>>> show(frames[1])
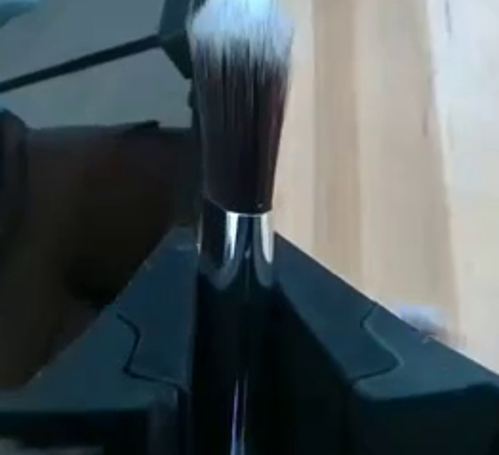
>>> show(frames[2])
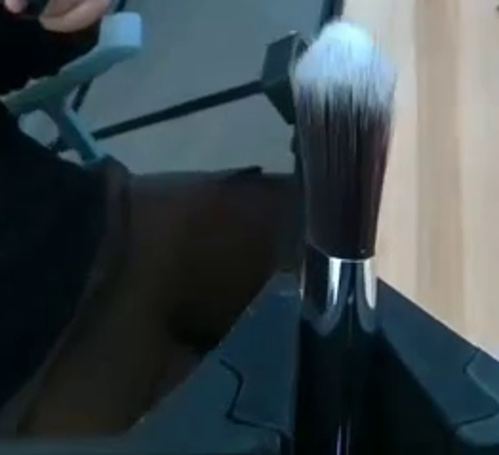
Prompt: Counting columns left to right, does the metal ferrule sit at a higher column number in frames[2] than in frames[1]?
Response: yes

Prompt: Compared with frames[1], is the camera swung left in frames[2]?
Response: yes

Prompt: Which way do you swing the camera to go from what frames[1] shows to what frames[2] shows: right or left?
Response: left

